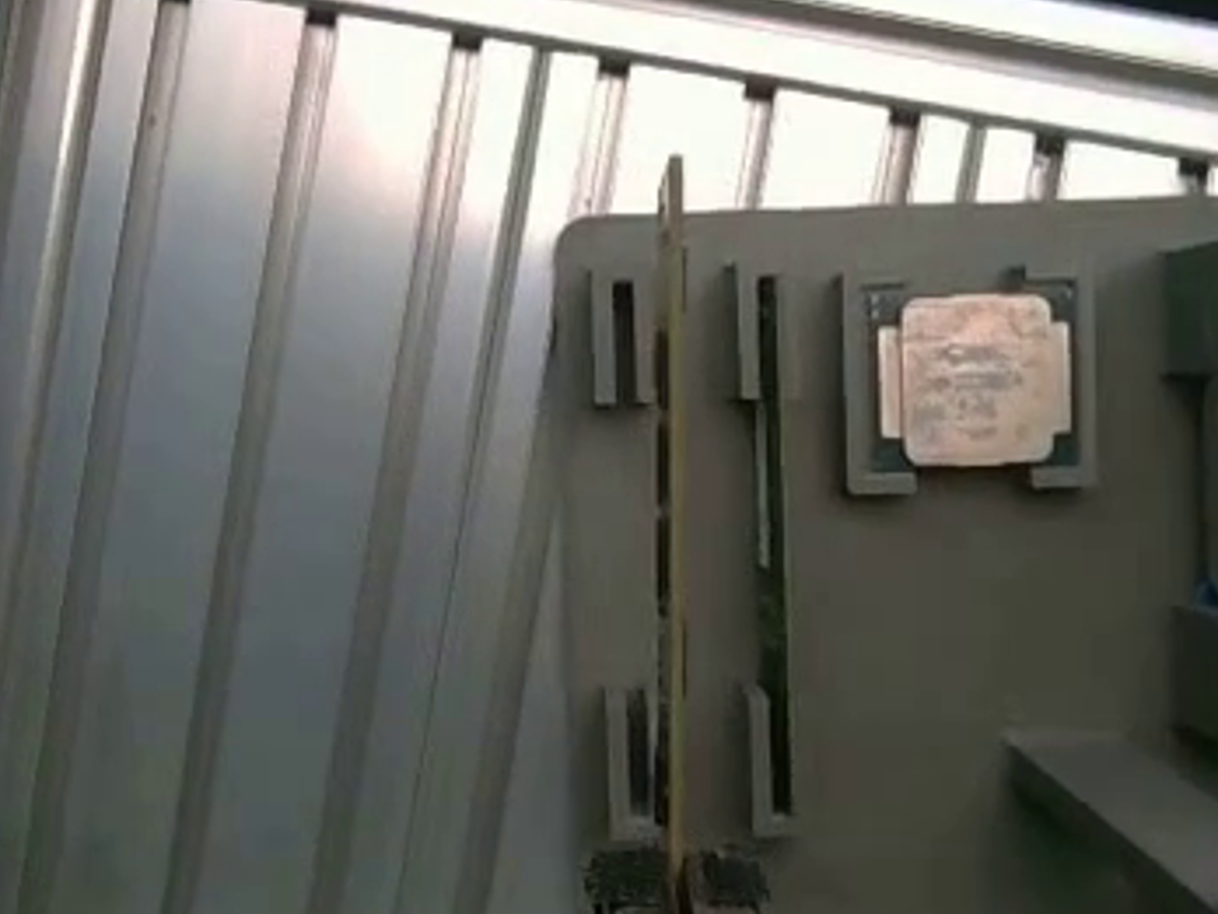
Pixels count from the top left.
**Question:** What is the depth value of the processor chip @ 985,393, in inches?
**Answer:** around 13.8 in

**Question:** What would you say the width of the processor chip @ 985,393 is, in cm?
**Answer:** around 4.3 cm

